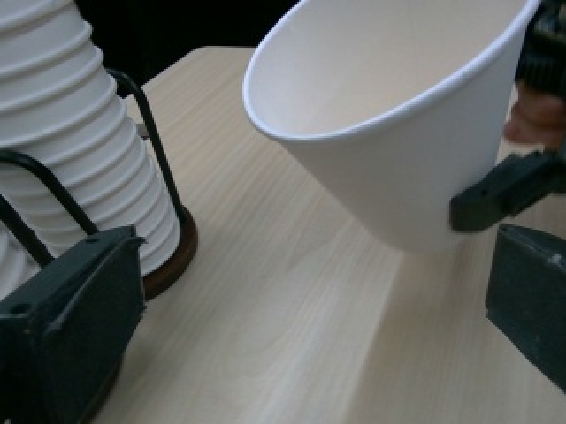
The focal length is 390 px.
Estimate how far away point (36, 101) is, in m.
0.174
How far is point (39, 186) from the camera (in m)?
0.193
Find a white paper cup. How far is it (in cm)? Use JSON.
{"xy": [379, 75], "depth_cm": 18.8}
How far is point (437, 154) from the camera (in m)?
0.133
